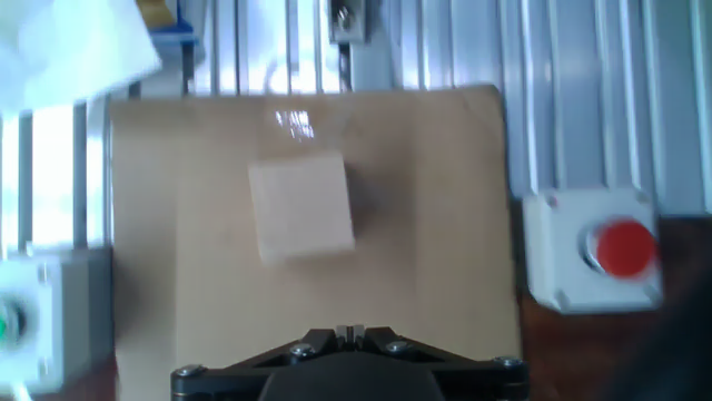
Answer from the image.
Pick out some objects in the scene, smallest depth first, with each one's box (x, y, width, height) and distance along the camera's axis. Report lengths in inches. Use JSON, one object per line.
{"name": "white paper", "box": [0, 0, 161, 117], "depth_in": 12.3}
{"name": "brown cardboard sheet", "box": [111, 87, 409, 313], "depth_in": 14.6}

